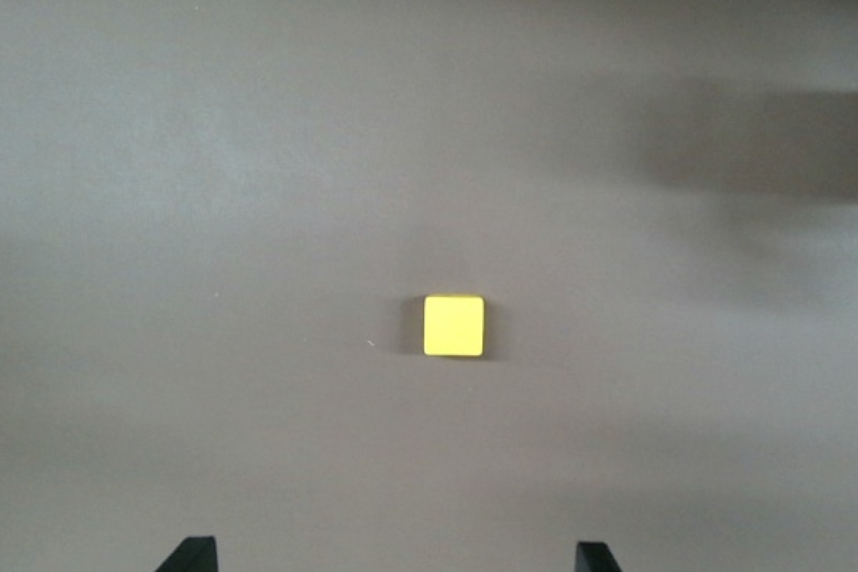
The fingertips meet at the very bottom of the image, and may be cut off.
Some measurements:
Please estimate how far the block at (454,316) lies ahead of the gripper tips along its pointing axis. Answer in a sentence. Along the tool axis, the block at (454,316) sits beyond the tool tip by 35.8 centimeters.
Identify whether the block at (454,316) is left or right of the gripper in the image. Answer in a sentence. Relative to the gripper, the block at (454,316) is on the right.
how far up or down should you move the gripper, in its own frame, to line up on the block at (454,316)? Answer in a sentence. For the arm to point straight at the block at (454,316), its up/down shift in the gripper's frame is 3.5 centimeters up.
